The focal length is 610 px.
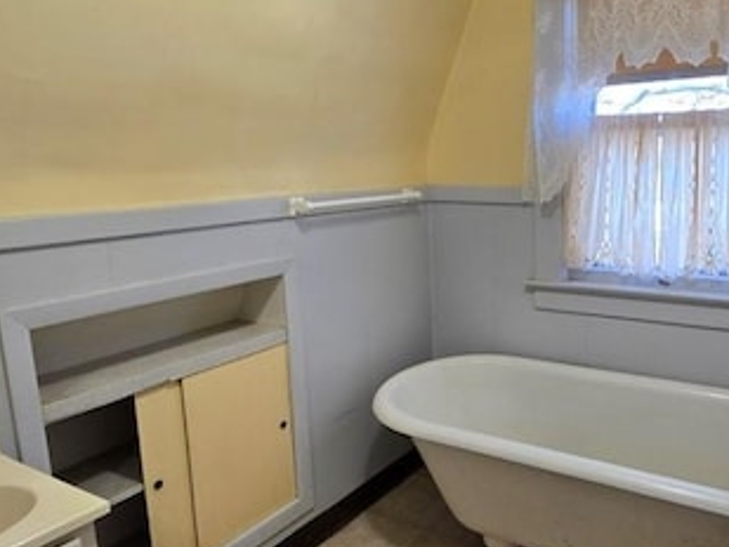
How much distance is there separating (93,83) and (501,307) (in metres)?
1.78

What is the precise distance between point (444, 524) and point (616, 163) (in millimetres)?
1590

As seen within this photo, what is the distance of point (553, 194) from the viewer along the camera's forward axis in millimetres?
2387

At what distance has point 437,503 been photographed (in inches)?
102

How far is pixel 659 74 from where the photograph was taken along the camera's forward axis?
2.10 metres

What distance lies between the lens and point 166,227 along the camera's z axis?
6.27 ft

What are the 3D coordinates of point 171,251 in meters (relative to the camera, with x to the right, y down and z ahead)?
(-0.55, -0.07, 1.95)

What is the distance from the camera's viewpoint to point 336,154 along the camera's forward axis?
2.42 m

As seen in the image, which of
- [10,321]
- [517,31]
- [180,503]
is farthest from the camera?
[517,31]

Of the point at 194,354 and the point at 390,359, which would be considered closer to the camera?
the point at 194,354

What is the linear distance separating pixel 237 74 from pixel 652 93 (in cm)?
145

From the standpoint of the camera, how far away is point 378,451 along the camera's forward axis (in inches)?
107

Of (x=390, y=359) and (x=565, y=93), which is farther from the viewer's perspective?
(x=390, y=359)

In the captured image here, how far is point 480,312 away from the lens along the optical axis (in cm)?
277

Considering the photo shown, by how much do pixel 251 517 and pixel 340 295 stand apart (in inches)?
33.9

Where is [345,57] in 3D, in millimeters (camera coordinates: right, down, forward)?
(-42, -763, 2193)

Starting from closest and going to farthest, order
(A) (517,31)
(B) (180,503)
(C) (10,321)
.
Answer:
(C) (10,321) → (B) (180,503) → (A) (517,31)

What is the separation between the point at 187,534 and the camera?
2.00 meters

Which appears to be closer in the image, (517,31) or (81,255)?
(81,255)

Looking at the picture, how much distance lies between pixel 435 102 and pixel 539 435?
1.53m

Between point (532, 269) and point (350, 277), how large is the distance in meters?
0.78

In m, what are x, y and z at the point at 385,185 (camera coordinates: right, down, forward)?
(0.12, -0.39, 2.67)

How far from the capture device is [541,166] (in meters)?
2.39
